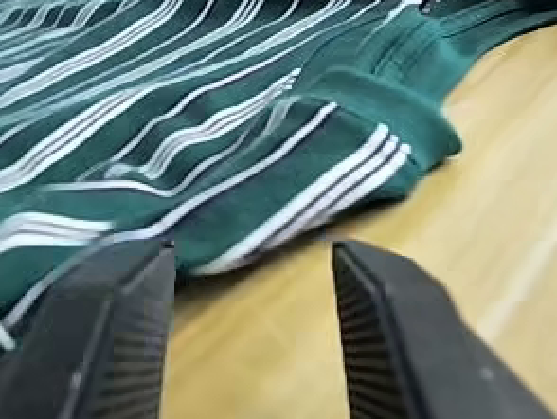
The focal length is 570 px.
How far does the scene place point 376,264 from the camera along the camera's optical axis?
0.274 feet

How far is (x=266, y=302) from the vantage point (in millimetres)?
143

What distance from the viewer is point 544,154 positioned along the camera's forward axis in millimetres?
178

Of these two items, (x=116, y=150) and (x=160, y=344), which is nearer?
(x=160, y=344)

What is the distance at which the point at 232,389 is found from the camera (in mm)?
126

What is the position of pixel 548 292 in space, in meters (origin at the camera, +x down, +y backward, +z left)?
(0.019, -0.138, -0.062)

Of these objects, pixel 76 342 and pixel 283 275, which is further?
pixel 283 275

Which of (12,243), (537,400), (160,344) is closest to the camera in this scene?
(537,400)

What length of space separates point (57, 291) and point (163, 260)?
2.0 centimetres

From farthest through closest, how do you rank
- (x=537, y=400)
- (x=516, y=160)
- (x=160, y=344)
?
(x=516, y=160) > (x=160, y=344) > (x=537, y=400)

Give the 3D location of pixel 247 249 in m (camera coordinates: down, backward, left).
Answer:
(0.010, -0.143, 0.008)

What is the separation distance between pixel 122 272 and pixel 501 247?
106mm

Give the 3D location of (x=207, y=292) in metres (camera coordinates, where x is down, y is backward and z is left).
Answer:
(0.021, -0.145, 0.018)

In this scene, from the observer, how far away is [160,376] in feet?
0.30

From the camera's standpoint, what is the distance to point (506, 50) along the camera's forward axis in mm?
238

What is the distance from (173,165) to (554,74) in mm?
143

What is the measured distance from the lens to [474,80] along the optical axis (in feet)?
0.73

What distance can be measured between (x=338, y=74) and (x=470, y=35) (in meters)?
0.09

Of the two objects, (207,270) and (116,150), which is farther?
(116,150)

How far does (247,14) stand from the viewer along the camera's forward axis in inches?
11.87

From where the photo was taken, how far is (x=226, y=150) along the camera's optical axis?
0.18m

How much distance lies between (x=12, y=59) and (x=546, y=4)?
10.24 inches

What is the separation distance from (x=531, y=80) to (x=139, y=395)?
0.629 feet
